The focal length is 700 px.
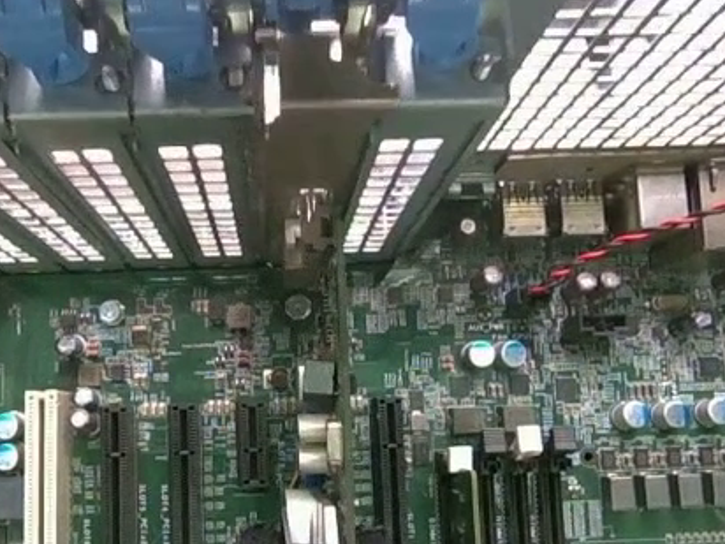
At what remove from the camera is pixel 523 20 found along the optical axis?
13.0 cm

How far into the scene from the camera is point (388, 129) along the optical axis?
4.94 inches

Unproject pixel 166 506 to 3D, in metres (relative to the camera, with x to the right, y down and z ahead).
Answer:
(-0.059, 0.070, 0.199)

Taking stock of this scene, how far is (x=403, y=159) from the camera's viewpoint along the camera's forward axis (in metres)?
0.141

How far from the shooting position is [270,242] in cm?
19.5

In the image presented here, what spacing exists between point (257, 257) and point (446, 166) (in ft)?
0.265

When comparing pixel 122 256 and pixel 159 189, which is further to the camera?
pixel 122 256

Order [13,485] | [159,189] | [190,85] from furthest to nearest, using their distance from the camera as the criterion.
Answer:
[13,485] > [159,189] > [190,85]

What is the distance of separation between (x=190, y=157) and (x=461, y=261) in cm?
11.6

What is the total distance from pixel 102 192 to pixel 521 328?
13.7cm

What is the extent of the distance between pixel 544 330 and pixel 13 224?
0.159 metres

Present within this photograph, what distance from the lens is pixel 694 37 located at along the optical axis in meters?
0.146

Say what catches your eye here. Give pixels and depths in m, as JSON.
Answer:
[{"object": "case", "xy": [162, 198], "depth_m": 0.151}]

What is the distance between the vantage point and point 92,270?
211 millimetres

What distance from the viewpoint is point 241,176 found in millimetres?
144

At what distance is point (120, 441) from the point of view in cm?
19.4

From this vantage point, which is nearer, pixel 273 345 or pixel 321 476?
pixel 321 476

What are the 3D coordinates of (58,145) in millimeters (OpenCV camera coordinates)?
(-54, -23, 121)
